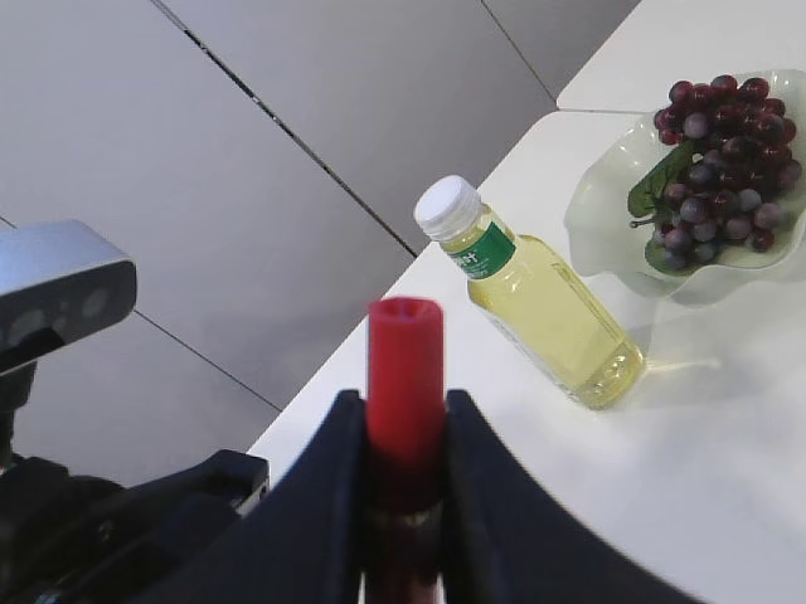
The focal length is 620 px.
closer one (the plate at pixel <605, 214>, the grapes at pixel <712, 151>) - the grapes
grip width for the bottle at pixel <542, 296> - 62 mm
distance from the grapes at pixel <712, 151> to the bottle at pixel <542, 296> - 185 mm
